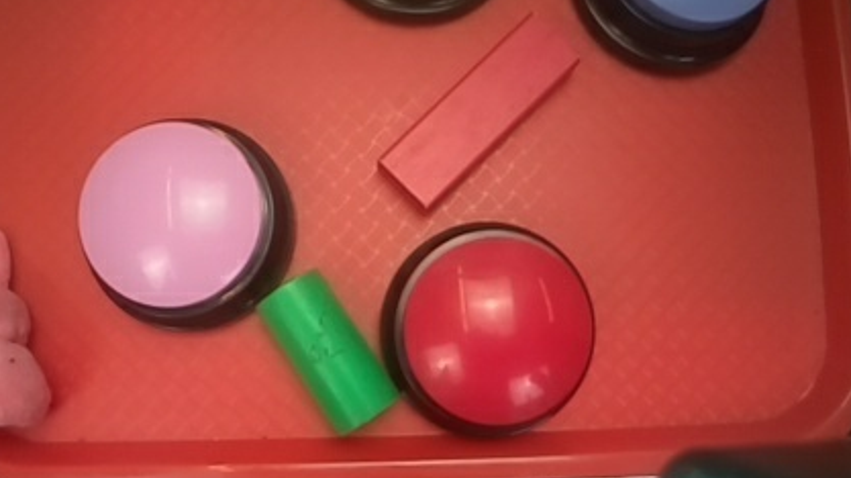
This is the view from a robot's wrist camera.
[request] A vertical line starts at the photo's centre and slides sideways. To cross the pink button @ (176,215) before reaching a side edge, which way should it slide, right or left?
[reply] left
[request] If this image were shown on a transparent display and viewed from its front, is the green cylinder @ (327,350) to the left or right of the small red block @ (478,109)?
[reply] left
[request] Would the red tray @ (739,289) mostly fit inside a crop of the image's right half?
[reply] yes
[request] Imagine a barrier running down the right edge of the frame. Which would be nearer to it sideways, the pink button @ (176,215) or the red button @ (494,327)?
[reply] the red button
[request] If this photo were rotated 90 degrees clockwise, would the small red block @ (478,109) end up above or below the green cylinder @ (327,350)?
[reply] below
[request] To set a sponge in the opposite half of the image from the part of the red tray @ (739,289), should the robot put it in the left or right half?
[reply] left
